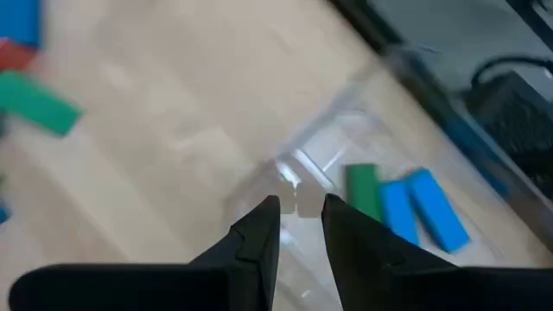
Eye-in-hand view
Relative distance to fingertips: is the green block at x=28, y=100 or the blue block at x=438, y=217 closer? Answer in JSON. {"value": "blue block"}
